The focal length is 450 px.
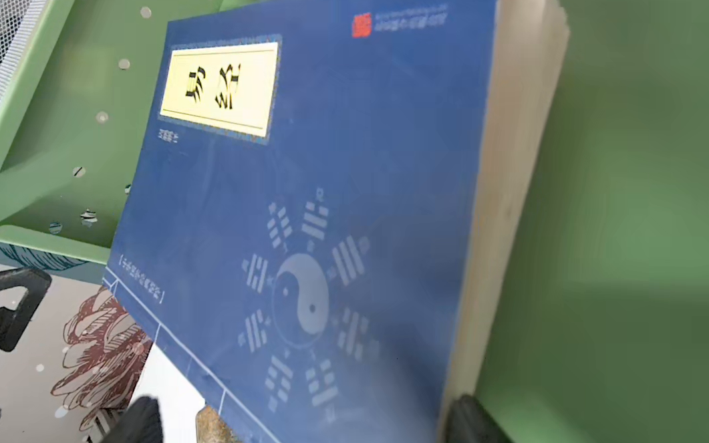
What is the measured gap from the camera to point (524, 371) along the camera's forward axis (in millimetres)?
122

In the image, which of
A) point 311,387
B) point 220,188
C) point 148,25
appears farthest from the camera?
point 148,25

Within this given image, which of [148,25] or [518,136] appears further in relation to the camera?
[148,25]

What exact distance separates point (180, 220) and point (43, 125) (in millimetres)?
94

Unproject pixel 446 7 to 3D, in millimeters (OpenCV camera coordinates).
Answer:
(21, -48, 106)

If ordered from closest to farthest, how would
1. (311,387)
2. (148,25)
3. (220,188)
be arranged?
(311,387) → (220,188) → (148,25)

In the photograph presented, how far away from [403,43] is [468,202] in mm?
43

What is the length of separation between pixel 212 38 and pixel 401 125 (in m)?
0.113

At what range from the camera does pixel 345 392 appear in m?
0.118

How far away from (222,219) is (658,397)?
0.130 meters

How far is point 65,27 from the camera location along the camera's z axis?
0.198 m

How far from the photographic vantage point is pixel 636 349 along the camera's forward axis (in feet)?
0.361

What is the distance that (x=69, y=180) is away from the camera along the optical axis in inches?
8.74

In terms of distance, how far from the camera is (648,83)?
11.7 cm

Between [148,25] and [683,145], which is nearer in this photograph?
[683,145]

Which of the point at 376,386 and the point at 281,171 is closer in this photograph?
the point at 376,386

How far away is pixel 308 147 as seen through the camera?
0.135 meters

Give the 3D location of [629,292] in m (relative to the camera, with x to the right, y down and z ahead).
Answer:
(0.061, 0.014, 0.112)

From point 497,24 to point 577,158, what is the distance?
0.044 metres

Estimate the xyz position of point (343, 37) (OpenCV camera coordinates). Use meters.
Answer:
(-0.004, -0.051, 0.128)

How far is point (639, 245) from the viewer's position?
11.3cm

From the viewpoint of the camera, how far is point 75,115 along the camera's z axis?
215 mm

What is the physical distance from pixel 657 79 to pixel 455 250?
67 mm
